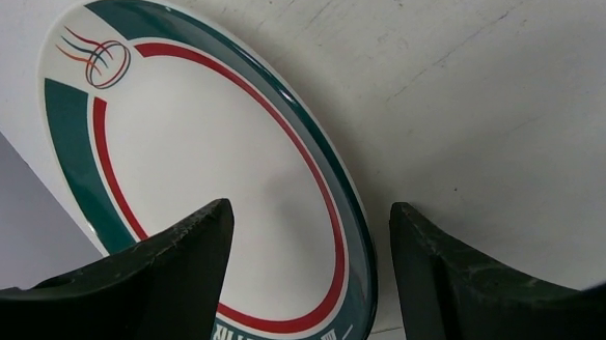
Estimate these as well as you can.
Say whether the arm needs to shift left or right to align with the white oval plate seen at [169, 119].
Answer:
Left.
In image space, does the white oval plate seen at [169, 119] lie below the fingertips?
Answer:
No.
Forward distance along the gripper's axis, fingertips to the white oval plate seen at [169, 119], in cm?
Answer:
~5.6 cm.
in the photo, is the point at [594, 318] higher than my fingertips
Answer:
No.
